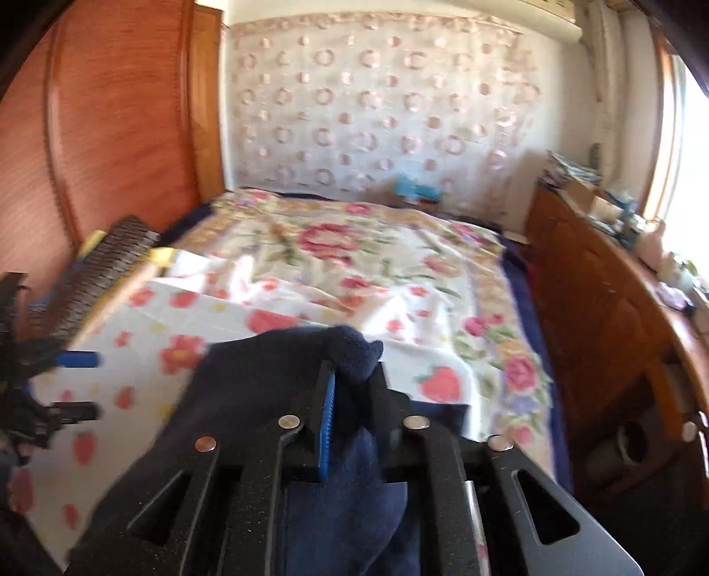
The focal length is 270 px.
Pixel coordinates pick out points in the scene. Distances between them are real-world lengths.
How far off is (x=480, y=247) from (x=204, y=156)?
197.3 centimetres

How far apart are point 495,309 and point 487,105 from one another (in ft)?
4.65

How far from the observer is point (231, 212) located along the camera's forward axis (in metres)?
1.12

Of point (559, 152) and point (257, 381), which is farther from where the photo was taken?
point (559, 152)

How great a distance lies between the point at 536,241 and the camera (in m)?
1.50

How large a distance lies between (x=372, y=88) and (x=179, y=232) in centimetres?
145.3

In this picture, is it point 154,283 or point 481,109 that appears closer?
point 154,283

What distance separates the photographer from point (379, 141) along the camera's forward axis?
161.2cm

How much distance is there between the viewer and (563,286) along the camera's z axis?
1141 mm

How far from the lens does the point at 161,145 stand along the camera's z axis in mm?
819

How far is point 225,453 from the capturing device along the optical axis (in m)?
0.06

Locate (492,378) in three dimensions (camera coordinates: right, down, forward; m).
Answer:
(0.326, 0.177, 0.562)

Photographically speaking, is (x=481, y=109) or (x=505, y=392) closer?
(x=505, y=392)

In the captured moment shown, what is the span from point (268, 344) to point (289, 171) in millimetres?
2008

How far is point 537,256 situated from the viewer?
147.5cm

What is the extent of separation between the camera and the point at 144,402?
0.22 meters

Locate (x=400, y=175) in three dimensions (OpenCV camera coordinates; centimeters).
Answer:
(33.2, -87.8, 173.5)
